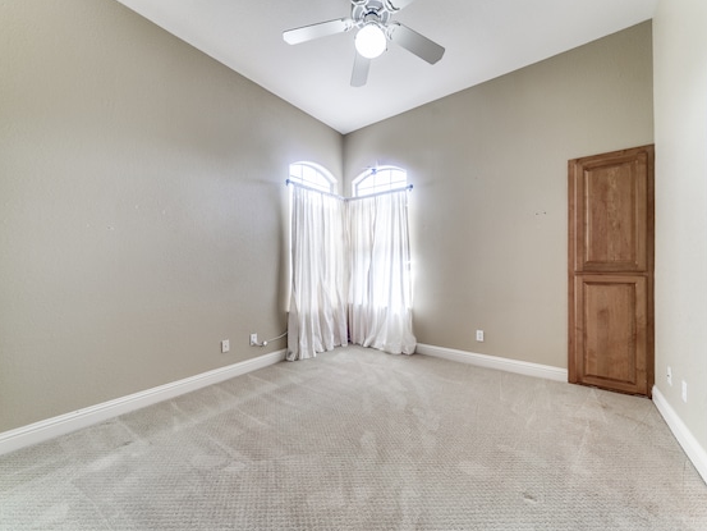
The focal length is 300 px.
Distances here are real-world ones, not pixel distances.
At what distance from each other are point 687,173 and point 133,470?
11.7ft

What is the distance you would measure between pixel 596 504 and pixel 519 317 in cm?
179

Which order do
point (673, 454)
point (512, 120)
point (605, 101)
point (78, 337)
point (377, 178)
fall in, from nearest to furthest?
point (673, 454) < point (78, 337) < point (605, 101) < point (512, 120) < point (377, 178)

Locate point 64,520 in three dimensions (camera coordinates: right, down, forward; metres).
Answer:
(-1.26, 1.11, 1.32)

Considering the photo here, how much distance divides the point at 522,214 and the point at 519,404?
5.76 feet

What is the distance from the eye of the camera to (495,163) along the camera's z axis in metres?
3.05

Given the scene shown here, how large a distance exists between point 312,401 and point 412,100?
3.40 meters

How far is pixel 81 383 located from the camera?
6.83ft

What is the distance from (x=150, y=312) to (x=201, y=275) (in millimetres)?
499

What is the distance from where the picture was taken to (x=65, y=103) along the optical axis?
2.06 metres

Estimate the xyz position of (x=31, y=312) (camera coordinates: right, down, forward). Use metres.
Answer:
(-2.01, 0.30, 1.92)

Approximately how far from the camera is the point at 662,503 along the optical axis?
50.9 inches

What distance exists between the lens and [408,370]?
307 cm

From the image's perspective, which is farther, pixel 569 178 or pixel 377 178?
pixel 377 178

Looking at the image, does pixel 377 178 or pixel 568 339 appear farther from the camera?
pixel 377 178

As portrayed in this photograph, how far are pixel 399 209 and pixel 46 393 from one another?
3444mm

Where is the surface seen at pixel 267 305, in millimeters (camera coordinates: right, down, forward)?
(-941, 440, 3319)

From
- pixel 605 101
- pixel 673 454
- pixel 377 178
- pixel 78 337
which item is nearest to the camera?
pixel 673 454

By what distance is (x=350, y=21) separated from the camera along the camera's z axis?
6.48 ft

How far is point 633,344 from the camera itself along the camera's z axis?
232 cm

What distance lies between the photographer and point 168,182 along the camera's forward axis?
8.38ft

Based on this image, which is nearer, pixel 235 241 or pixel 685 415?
pixel 685 415

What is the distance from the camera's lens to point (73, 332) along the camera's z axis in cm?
207
